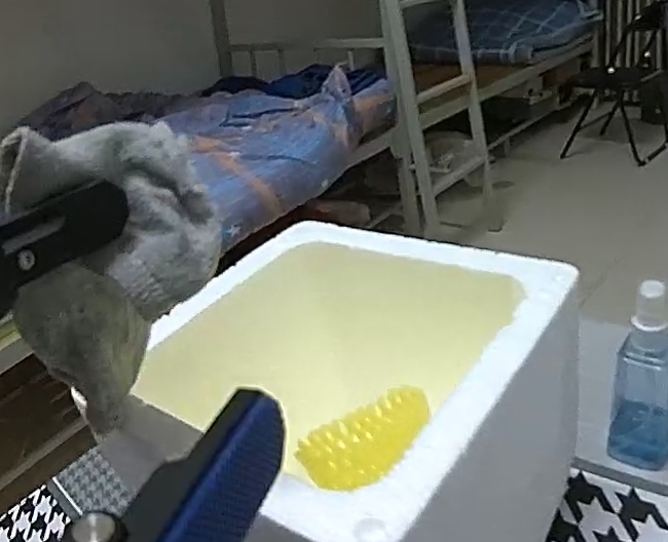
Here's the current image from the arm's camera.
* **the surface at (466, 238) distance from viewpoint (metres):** 2.280
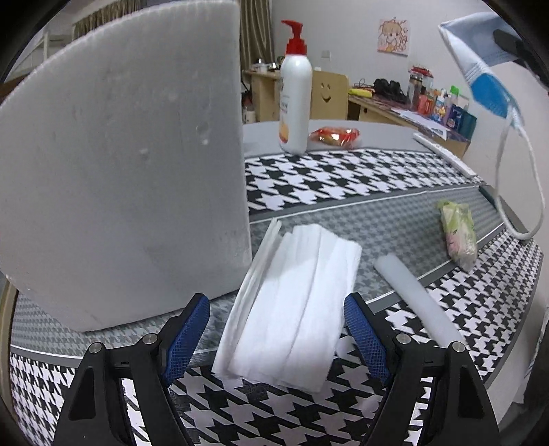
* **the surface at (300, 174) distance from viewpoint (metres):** 0.251
